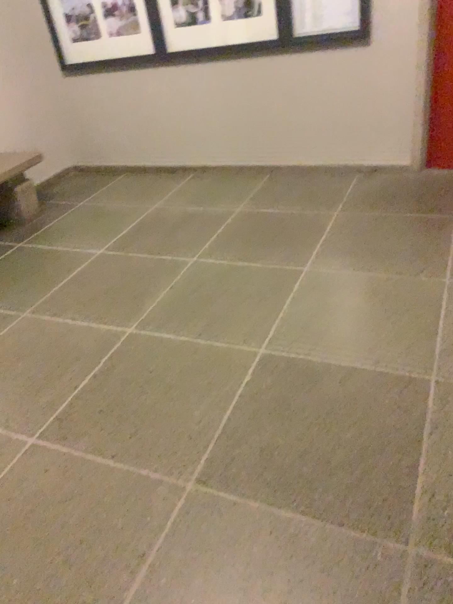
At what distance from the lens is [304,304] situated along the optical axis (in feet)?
7.83

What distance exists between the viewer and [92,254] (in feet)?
10.4

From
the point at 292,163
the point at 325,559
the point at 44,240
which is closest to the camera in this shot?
the point at 325,559

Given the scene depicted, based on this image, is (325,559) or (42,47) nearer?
(325,559)

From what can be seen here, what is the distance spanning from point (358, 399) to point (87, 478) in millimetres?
999

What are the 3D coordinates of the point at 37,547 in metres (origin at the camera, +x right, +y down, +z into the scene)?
(-0.57, 0.77, 1.52)

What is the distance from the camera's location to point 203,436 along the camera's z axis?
1786mm

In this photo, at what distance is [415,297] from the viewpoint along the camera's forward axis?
2.29 meters

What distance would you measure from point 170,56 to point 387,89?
5.28 ft

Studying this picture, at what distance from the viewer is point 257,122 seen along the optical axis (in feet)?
12.3

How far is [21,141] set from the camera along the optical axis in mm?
4199

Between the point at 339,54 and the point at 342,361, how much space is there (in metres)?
2.23

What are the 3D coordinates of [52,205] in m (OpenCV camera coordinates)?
(-1.42, -0.74, 4.08)

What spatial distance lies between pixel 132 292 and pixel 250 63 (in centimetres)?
193

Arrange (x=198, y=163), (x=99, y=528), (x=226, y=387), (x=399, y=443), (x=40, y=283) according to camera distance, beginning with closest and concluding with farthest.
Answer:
1. (x=99, y=528)
2. (x=399, y=443)
3. (x=226, y=387)
4. (x=40, y=283)
5. (x=198, y=163)

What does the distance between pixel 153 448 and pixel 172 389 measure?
30cm

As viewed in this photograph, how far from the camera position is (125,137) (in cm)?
425

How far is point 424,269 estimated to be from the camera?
2.46 meters

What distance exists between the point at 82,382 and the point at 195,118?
2533 mm

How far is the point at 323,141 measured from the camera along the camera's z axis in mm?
3615

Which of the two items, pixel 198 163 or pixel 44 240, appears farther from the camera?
pixel 198 163

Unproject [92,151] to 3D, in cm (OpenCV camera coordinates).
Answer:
(-119, -128, 444)
